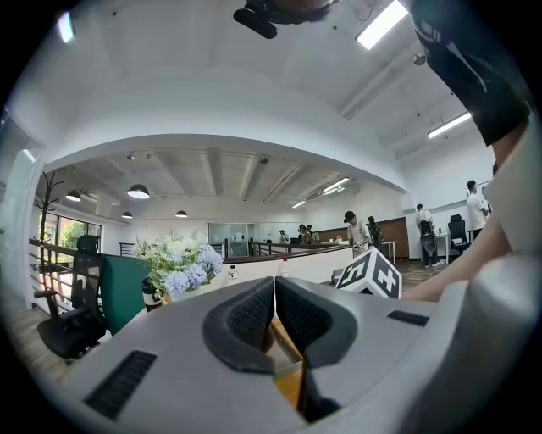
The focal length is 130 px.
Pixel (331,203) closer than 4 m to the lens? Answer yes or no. no
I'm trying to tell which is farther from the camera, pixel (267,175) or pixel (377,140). Pixel (267,175) is farther.
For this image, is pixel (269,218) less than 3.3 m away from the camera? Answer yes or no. no
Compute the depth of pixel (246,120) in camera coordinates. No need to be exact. Close to 1.2 m.
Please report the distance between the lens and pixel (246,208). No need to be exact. It's 5.6 m away.
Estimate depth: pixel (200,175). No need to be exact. Its depth is about 4.1 m.
